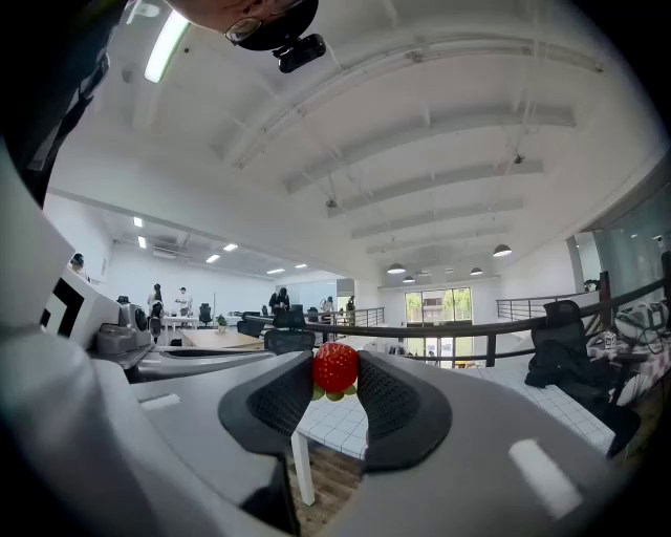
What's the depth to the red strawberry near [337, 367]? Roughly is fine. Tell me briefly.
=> Somewhere near 0.1 m.
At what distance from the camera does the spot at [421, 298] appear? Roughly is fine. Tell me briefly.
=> Roughly 6.2 m.
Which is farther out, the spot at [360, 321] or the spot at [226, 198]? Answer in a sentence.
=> The spot at [360, 321] is farther.
